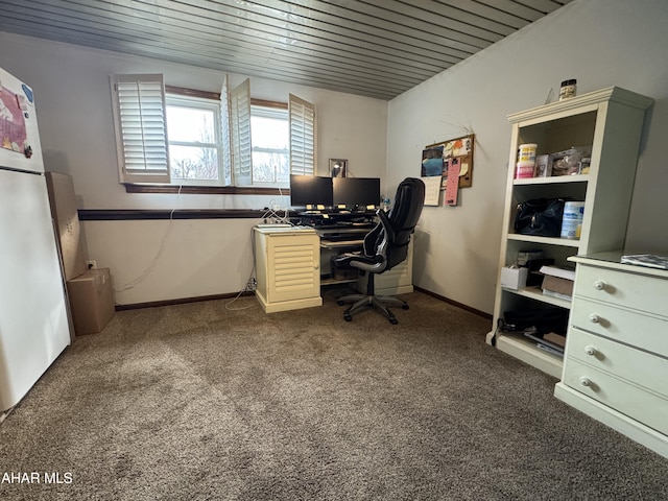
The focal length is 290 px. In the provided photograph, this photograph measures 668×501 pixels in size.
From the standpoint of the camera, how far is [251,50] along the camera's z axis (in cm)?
243

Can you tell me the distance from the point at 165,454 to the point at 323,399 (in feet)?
2.35

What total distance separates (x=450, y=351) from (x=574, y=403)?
69 centimetres

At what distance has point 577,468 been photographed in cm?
112

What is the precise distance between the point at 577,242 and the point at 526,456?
1128 millimetres

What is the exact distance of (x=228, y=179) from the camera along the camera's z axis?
2.86 metres

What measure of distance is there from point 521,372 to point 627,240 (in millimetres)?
980

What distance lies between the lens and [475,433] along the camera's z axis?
4.22ft

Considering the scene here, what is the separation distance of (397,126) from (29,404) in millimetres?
3852

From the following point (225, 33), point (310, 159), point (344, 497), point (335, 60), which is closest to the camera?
point (344, 497)

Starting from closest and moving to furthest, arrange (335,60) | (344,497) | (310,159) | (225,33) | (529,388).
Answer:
1. (344,497)
2. (529,388)
3. (225,33)
4. (335,60)
5. (310,159)

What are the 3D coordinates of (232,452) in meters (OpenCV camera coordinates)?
(-0.42, 0.83, 1.19)

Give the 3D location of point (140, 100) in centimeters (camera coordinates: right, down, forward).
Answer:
(-166, -128, 247)

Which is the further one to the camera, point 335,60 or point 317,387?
point 335,60

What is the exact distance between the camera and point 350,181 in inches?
128

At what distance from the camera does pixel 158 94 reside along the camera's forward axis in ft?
8.20

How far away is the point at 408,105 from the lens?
332 cm

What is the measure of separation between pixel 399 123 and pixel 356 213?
1.32 metres

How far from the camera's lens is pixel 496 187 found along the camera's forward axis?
242cm

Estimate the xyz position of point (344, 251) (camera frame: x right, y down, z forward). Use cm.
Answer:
(13, 1, 335)

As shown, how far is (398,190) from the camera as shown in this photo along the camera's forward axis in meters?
2.22

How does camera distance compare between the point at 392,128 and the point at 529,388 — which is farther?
the point at 392,128

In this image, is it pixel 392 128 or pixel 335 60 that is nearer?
pixel 335 60
